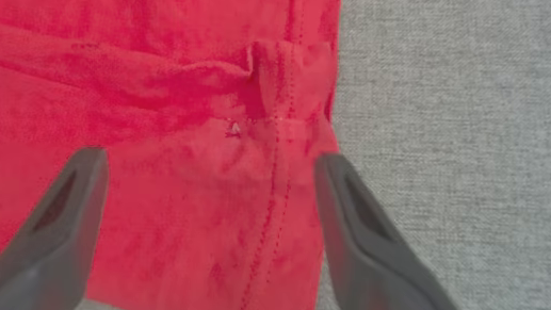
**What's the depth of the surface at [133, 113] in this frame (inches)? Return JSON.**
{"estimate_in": 6.8}

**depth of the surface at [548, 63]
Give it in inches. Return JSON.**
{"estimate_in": 6.9}

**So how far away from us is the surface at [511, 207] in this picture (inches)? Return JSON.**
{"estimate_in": 6.7}

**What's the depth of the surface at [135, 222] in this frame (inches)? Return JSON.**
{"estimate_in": 6.5}

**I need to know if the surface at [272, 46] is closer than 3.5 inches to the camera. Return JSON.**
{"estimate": false}

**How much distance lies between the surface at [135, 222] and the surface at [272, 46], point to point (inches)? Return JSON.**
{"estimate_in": 2.7}

